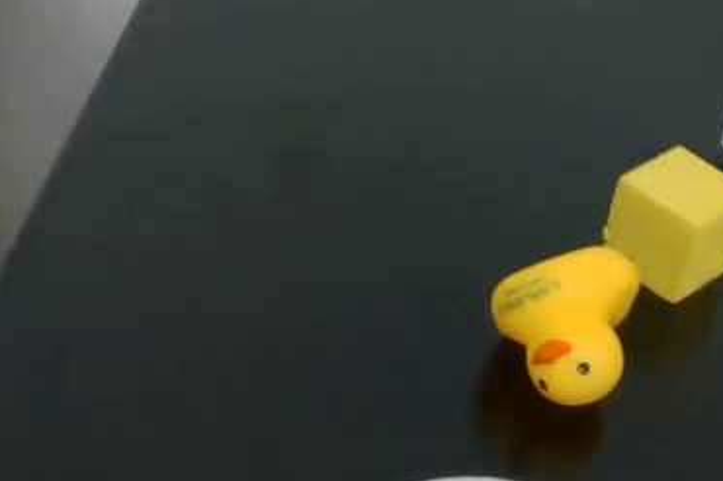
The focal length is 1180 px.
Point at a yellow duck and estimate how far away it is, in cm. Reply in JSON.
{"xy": [561, 307], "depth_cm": 36.2}
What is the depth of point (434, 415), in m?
0.358
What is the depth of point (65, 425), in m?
0.334
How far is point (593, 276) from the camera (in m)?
0.372
